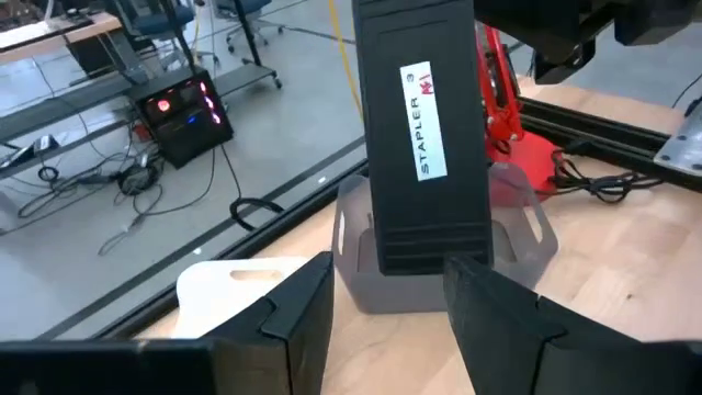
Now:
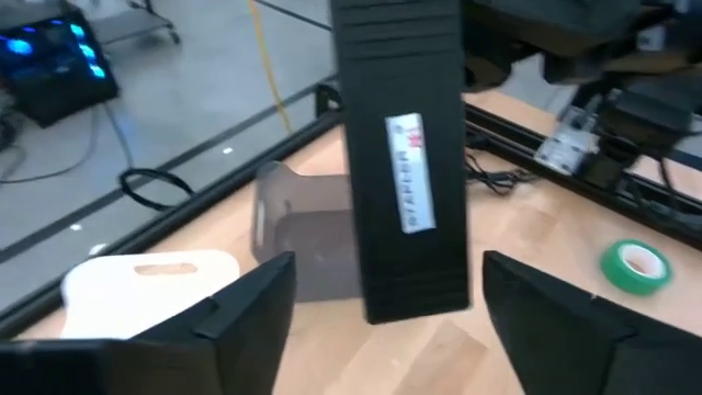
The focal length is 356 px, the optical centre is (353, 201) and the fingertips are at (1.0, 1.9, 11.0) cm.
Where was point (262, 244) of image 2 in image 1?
[342, 252]
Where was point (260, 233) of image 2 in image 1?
[340, 242]
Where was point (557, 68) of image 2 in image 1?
[632, 23]
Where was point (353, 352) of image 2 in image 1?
[435, 370]
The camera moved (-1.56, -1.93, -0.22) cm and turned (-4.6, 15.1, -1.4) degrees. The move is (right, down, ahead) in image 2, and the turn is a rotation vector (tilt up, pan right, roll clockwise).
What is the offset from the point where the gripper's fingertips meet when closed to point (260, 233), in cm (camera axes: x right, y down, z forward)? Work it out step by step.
In image 1: (340, 242)
Lens distortion: small
Without the rotation = (340, 242) rotated by (4.6, -15.1, 1.4) degrees = (242, 213)
Parallax in y = 213 - 233 = -20 px
Pixels from centre = 213 - 201 = 12 px
Depth = (focal length · move down - pixels from centre · move ahead) / parallax = (356 · (-1.93) - 12 · (-0.22)) / (-20) = (-687.08 - (-2.64)) / (-20) = -684.44 / (-20) = 34.2 cm
Right of the camera = (x - centre x) · depth / focal length = (260 - 353) · 34.2 / 356 = -8.9 cm
Down from the camera = (y - centre y) · depth / focal length = (233 - 201) · 34.2 / 356 = 3.1 cm
Offset = (right, down, depth) - fingertips = (-8.9, 3.1, 34.2) - (1.0, 1.9, 11.0) = (-9.9, 1.2, 23.2) cm
Between the fingers? no
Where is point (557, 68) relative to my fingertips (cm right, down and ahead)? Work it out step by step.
In image 1: (632, 23)
Lens distortion: small
Without the rotation = (632, 23) rotated by (4.6, -15.1, 1.4) degrees = (515, 21)
Parallax in y = 21 - 68 = -47 px
Pixels from centre = 21 - 201 = -180 px
Depth = (focal length · move down - pixels from centre · move ahead) / parallax = (356 · (-1.93) - (-180) · (-0.22)) / (-47) = (-687.08 - 39.6) / (-47) = -726.68 / (-47) = 15.5 cm
Right of the camera = (x - centre x) · depth / focal length = (557 - 353) · 15.5 / 356 = 8.9 cm
Down from the camera = (y - centre y) · depth / focal length = (68 - 201) · 15.5 / 356 = -5.8 cm
Offset = (right, down, depth) - fingertips = (8.9, -5.8, 15.5) - (1.0, 1.9, 11.0) = (7.9, -7.7, 4.5) cm
Between the fingers? no
